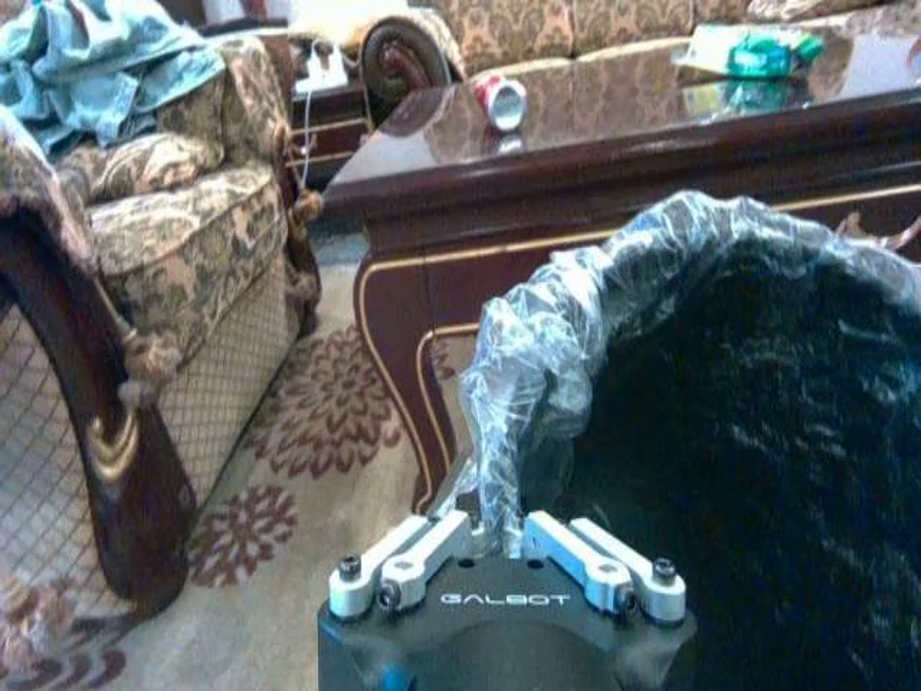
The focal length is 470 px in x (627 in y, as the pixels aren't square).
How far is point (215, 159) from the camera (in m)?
1.215
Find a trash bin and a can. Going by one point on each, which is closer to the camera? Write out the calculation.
Trash bin: at (698, 382), depth: about 25.2 cm
Can: at (504, 97), depth: about 70.7 cm
Depths: 25.2 < 70.7
Closer: trash bin
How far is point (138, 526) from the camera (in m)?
0.785
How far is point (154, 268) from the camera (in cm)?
82.1
